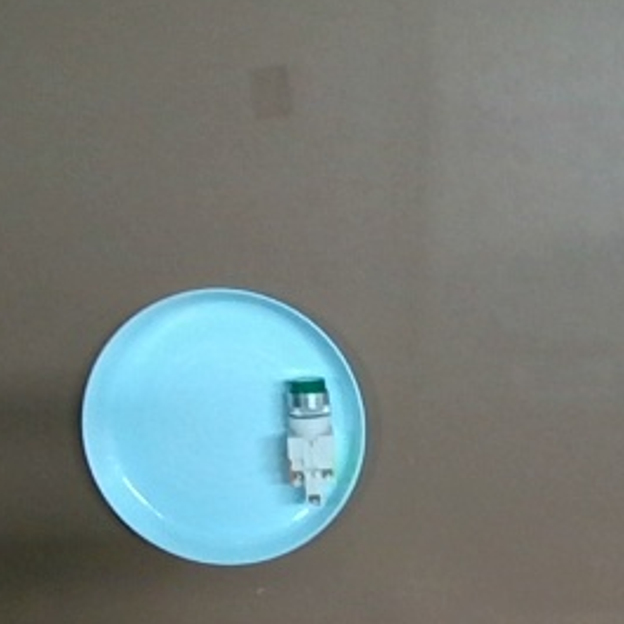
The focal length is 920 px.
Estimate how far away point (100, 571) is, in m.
0.634
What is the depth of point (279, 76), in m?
0.561
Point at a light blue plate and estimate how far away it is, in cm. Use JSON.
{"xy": [184, 399], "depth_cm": 60.4}
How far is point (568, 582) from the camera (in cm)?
64.2
